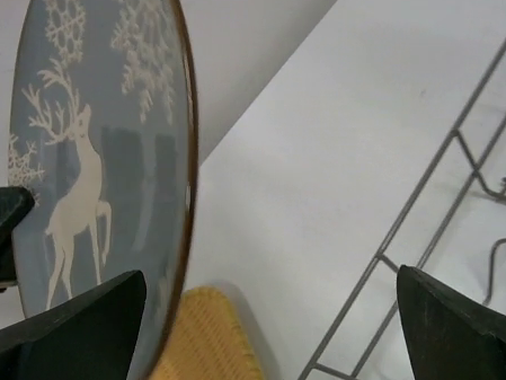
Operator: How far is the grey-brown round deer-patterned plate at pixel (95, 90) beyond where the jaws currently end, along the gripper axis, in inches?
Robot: Looks like 3 inches.
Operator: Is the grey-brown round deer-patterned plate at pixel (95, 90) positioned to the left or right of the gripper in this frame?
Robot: Should be left.
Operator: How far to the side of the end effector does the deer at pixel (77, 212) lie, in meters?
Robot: Roughly 0.09 meters to the left for the deer at pixel (77, 212).
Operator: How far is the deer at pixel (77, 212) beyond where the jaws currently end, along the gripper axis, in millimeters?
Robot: About 59 millimeters along the axis.
